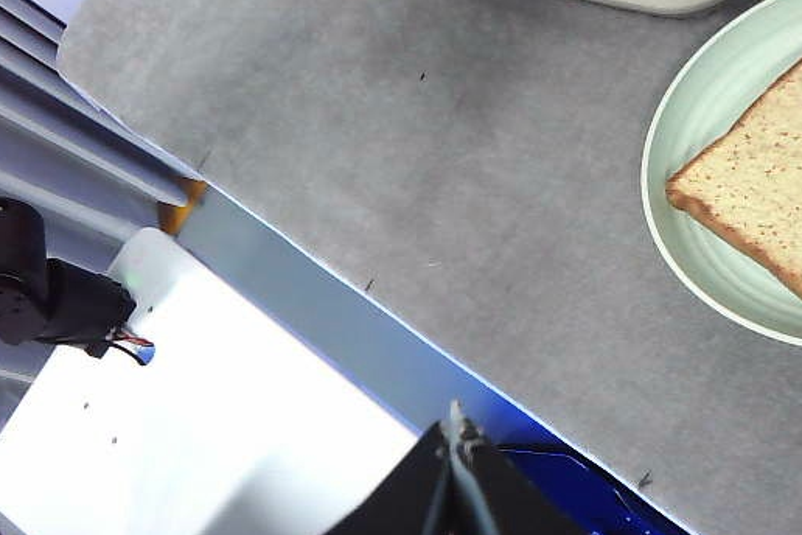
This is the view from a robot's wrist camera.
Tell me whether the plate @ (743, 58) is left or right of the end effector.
Right, no doubt.
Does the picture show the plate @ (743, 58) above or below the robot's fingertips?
In the picture, the plate @ (743, 58) is above the robot's fingertips.
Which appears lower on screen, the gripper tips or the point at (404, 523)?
In the camera image, the point at (404, 523) appears lower than the gripper tips.
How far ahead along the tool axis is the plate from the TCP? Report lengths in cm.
Approx. 28.2 cm.
